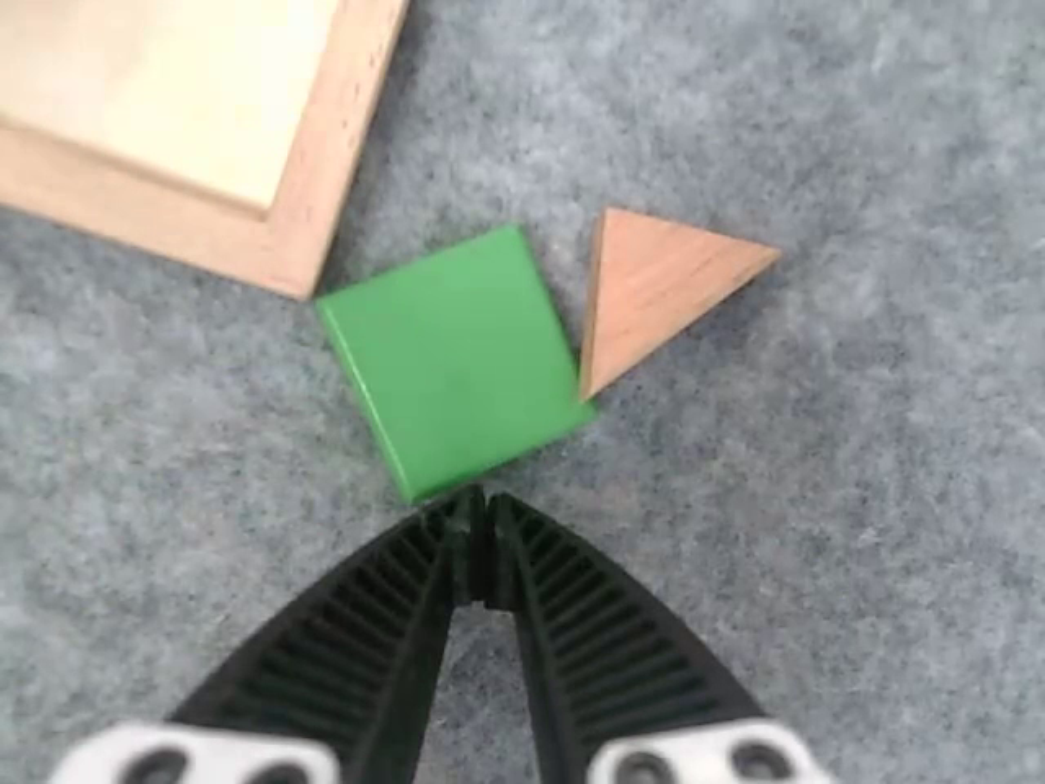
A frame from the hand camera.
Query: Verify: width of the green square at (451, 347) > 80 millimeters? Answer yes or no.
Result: no
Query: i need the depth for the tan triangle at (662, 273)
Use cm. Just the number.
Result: 12.6
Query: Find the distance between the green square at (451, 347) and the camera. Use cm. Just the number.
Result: 11.9
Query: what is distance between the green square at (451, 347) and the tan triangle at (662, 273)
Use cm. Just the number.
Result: 3.8
